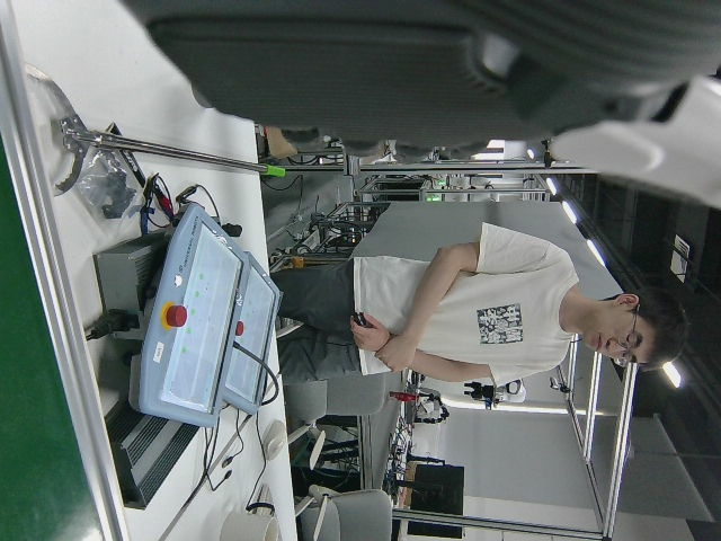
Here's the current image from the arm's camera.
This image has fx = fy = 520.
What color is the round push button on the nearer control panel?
Red, with a yellow base

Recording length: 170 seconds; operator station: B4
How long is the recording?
The recording is 170 seconds long.

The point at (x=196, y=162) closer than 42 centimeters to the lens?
nope

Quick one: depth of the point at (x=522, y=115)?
8.9 centimeters

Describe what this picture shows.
In a sideways view of a workshop or lab, a person in glasses and a white T-shirt stands behind a white table holding two control panels, cables and other equipment.

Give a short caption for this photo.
Person standing by a lab worktable

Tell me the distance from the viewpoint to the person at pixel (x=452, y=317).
138.2 centimeters

